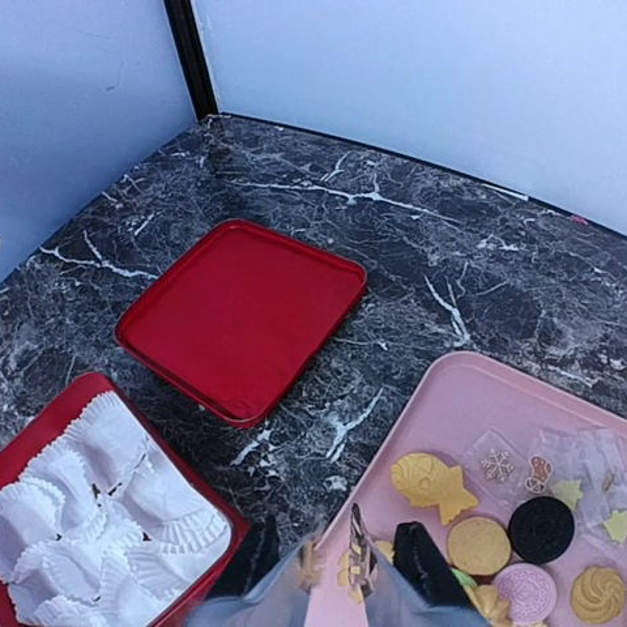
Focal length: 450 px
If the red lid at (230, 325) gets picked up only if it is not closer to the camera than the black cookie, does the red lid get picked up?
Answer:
yes
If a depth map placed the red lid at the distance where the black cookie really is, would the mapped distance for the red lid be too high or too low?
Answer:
too low
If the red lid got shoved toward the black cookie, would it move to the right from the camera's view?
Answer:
yes
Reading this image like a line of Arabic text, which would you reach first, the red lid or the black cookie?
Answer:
the black cookie
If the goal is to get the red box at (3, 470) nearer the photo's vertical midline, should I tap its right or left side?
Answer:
left
